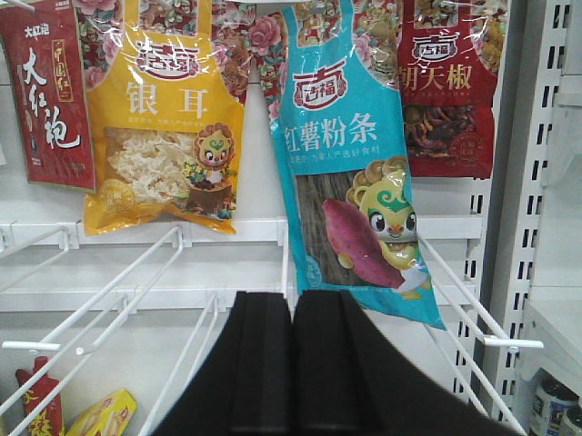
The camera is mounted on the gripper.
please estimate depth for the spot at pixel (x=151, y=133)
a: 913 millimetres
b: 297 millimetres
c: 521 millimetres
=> c
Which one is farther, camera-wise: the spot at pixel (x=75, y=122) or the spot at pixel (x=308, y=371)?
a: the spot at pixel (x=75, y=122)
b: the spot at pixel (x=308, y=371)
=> a
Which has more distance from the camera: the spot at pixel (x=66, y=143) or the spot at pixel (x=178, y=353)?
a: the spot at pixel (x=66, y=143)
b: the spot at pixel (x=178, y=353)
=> b
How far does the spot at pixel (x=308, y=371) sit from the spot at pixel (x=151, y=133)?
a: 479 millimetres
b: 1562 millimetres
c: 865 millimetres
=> a
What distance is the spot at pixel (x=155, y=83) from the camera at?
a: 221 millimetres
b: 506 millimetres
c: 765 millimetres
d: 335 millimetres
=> b
